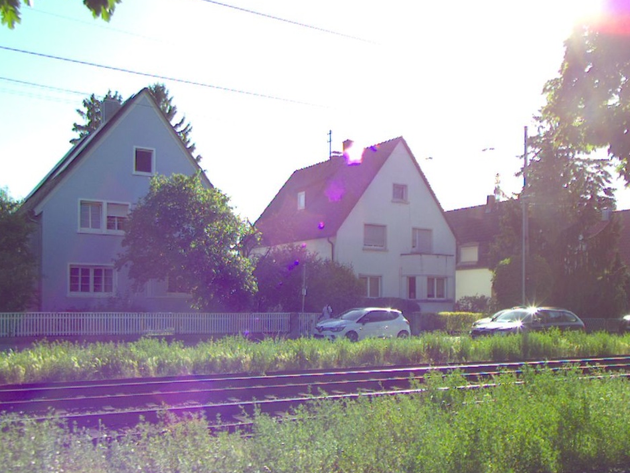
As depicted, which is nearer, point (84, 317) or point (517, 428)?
point (517, 428)

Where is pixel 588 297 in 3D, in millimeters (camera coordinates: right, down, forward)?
(15841, 3501, 39545)

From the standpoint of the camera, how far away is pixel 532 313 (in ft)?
80.6

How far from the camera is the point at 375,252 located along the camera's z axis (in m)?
38.8

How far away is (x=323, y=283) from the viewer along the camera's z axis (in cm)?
2973

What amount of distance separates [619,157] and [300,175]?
37.4 m

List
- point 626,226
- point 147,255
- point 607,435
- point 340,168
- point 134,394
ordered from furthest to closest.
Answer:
1. point 626,226
2. point 340,168
3. point 147,255
4. point 134,394
5. point 607,435

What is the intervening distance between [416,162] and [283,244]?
11.4 meters

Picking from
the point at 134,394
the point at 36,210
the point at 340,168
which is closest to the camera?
the point at 134,394

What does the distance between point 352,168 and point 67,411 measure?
33209 millimetres

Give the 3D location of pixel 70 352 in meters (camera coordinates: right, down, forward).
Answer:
(-4.79, 2.17, 12.46)

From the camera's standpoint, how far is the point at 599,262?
131 ft

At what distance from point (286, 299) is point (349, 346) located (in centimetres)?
1796

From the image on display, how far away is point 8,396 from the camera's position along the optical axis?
10.2 meters

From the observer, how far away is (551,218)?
41.2 metres

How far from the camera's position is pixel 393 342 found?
16.8 m

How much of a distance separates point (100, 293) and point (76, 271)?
591cm

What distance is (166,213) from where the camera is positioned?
90.4 ft

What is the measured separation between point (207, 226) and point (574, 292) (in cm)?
2265

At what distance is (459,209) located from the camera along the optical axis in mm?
54852

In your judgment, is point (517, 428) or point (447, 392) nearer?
point (517, 428)

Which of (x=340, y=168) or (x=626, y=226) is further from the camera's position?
(x=626, y=226)

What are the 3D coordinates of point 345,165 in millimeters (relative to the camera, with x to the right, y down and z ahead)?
(1789, -4276, 42344)
